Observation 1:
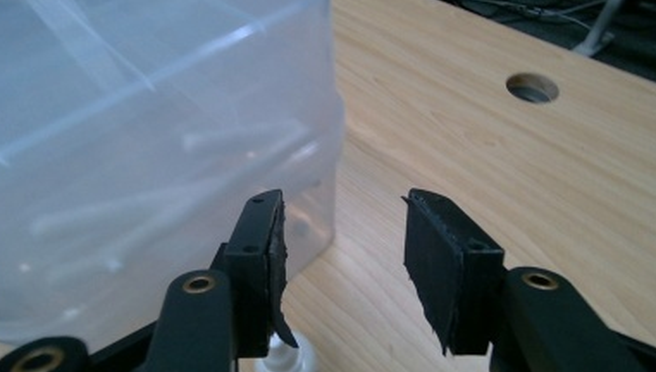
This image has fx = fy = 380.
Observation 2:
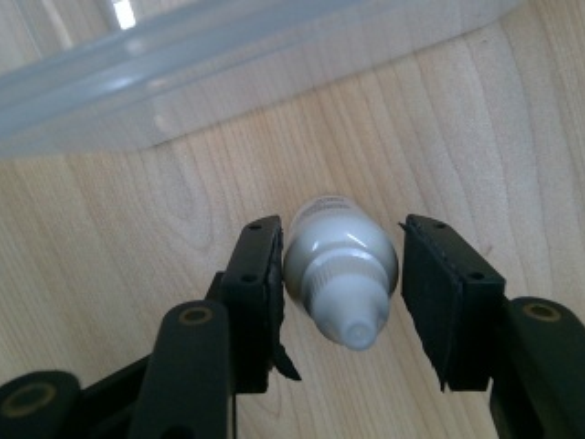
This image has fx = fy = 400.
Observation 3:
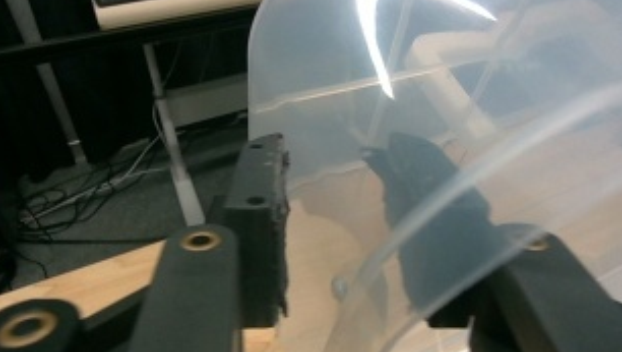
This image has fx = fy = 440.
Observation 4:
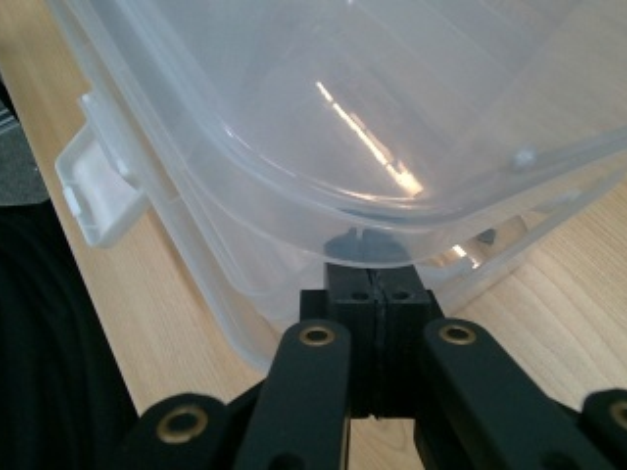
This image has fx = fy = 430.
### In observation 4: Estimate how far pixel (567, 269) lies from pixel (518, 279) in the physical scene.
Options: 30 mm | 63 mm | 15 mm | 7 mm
30 mm

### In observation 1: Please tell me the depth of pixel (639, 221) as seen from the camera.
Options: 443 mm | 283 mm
283 mm

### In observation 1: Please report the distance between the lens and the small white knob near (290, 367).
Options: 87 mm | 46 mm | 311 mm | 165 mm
165 mm

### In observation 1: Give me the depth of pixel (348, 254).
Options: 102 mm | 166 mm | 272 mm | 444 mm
272 mm

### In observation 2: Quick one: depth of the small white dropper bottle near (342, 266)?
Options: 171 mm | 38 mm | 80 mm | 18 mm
80 mm

